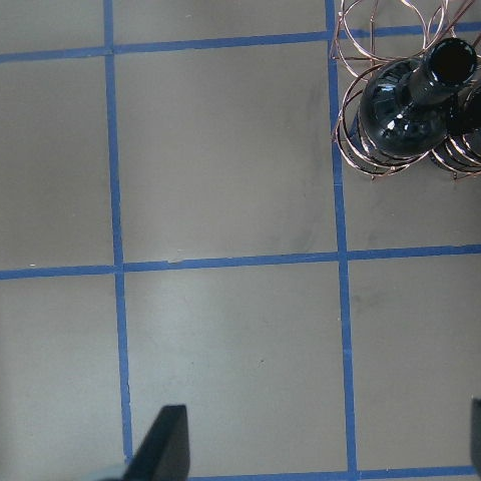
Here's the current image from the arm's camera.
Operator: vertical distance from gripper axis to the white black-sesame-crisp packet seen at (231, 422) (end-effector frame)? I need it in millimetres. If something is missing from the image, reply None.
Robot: None
Operator: Where in the image do you see any wine, and how far from the camera (in millimetres)? If something is missing from the image, reply None.
Robot: (402, 118), 320 millimetres
